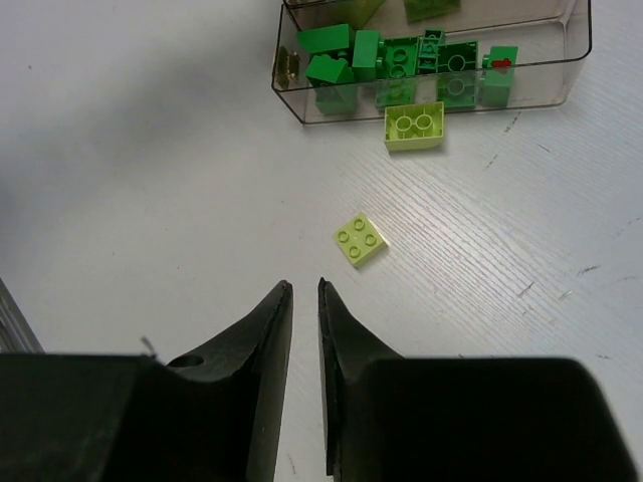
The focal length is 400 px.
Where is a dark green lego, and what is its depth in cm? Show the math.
Pixel: (496, 80)
Edges: (483, 74), (512, 78)
Size in the image = sqrt((512 - 483)^2 + (78 - 74)^2) = 29 px
Physical size: about 2.2 cm
Distance = focal length * physical size / size in the image = 400 * 2.2 / 29 = 30.3 cm
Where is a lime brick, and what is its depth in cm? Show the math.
Pixel: (358, 238)
Edges: (347, 223), (372, 257)
Size in the image = sqrt((372 - 347)^2 + (257 - 223)^2) = 42 px
Physical size: about 3.4 cm
Distance = focal length * physical size / size in the image = 400 * 3.4 / 42 = 32.4 cm
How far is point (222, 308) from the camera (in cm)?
36.7
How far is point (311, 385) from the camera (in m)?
0.325
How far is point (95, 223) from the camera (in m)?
0.442
